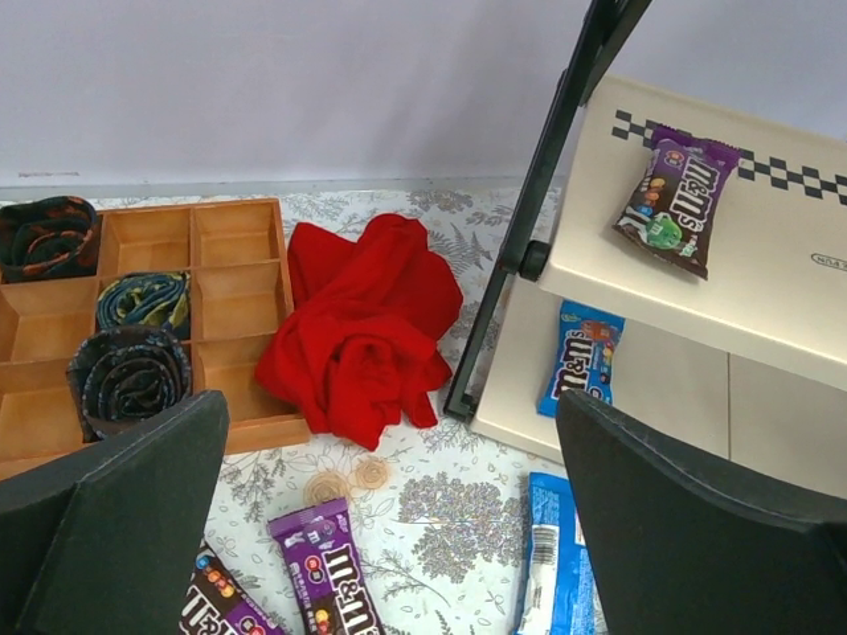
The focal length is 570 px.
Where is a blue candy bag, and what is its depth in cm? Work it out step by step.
Location: (589, 331)
Edges: (557, 357), (611, 371)
Apparent size = √((611 - 557)² + (371 - 357)²) = 56 px
Actual size ≈ 5.1 cm
Distance = focal length × actual size / apparent size = 570 × 5.1 / 56 = 51.9 cm
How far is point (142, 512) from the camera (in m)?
0.10
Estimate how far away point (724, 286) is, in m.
0.34
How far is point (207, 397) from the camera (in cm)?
13.3
